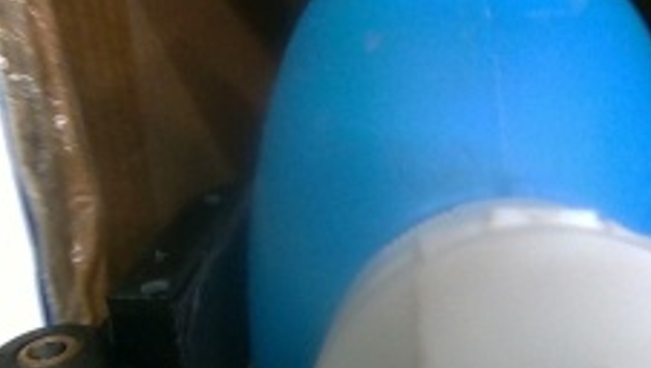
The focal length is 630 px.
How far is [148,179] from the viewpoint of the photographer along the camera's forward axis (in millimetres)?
85

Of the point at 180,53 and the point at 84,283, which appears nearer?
the point at 84,283

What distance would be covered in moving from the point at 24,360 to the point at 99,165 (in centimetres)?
2.1

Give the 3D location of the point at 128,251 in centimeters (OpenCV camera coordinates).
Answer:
(-2.3, 0.8, 7.7)

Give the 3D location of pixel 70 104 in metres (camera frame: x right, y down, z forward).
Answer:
(-0.029, -0.009, 0.074)

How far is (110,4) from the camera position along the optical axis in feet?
0.298

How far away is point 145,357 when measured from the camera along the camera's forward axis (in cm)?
6.8

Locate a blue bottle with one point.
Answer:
(465, 107)

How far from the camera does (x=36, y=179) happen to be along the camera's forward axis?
2.62 inches

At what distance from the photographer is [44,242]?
6.7cm

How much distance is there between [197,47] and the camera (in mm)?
108

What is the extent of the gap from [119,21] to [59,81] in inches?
0.68

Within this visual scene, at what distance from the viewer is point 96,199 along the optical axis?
70mm

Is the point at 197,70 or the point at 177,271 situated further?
the point at 197,70

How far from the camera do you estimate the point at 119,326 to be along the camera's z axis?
0.068m

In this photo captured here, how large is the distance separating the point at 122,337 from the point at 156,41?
0.044 m
